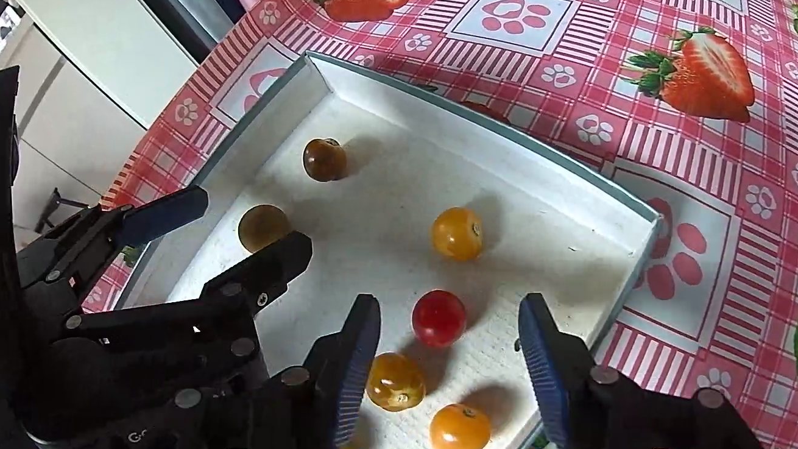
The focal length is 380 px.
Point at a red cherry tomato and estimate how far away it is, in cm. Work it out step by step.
Location: (438, 312)
Edge pixels: (436, 347), (442, 290)
Size in the image = sqrt((442 - 436)^2 + (347 - 290)^2) = 57 px
Actual size ≈ 2.2 cm
Distance = focal length * actual size / size in the image = 380 * 2.2 / 57 = 14.7 cm
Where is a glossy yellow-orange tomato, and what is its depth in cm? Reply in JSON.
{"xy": [458, 427], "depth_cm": 11.5}
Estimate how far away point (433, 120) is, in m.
0.17
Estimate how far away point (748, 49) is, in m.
0.17
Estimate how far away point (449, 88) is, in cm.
20.9
